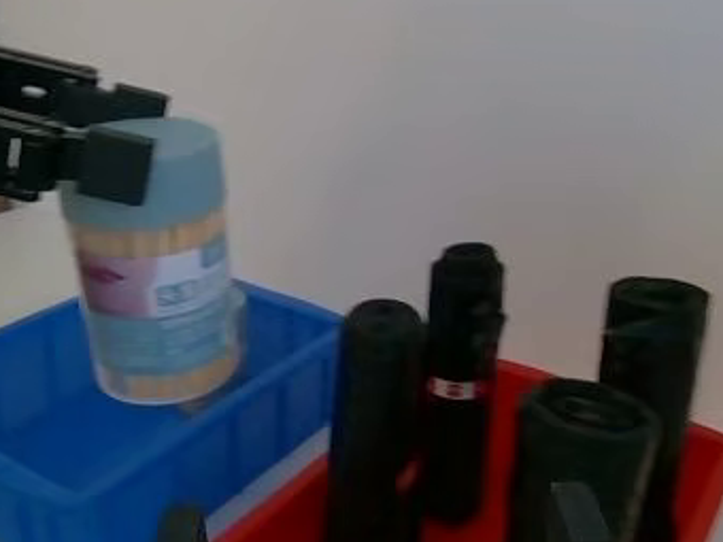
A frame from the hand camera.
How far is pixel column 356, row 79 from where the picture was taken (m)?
0.634 m
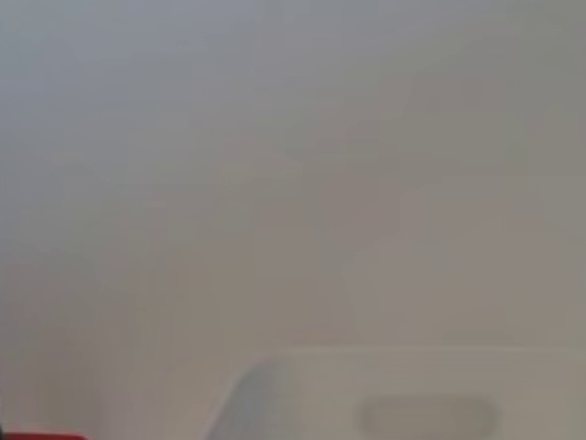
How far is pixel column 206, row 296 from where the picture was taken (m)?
0.518 m
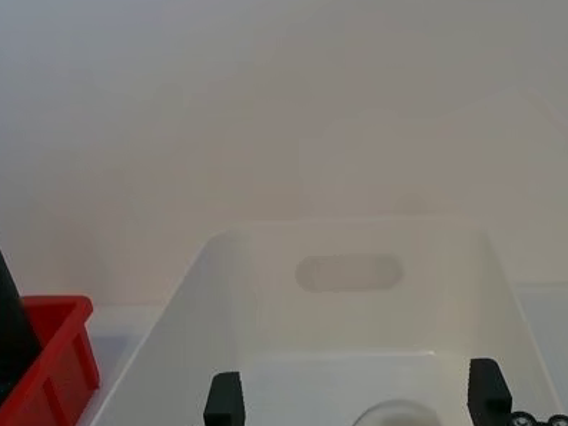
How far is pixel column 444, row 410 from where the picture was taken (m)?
0.363 m
